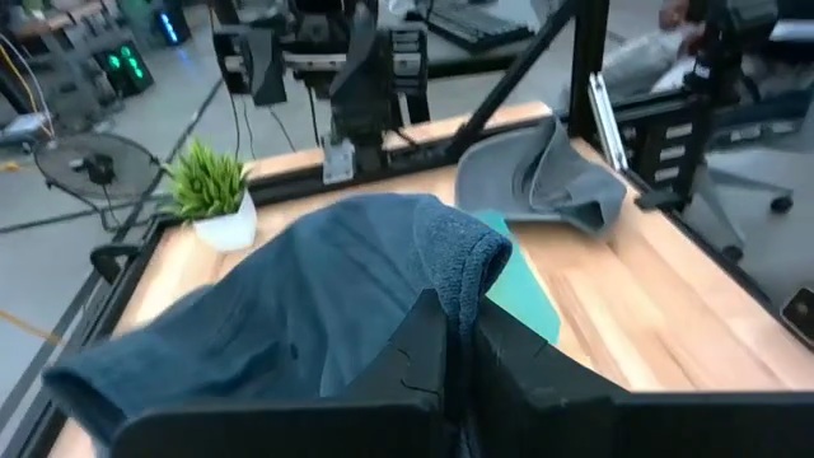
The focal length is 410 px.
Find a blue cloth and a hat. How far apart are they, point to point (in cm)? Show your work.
Blue cloth: at (272, 336), depth ≈ 18.9 cm
Hat: at (527, 178), depth ≈ 60.7 cm
Gap in the image plane ≈ 26.8 cm
Depth gap = 60.7 - 18.9 = 41.8 cm
Distance = √(gap in the image plane² + depth gap²) = √(26.8² + 41.8²) = 49.7 cm
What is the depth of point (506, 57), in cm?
92.8
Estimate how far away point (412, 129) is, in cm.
82.4
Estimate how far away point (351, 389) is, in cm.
6.1
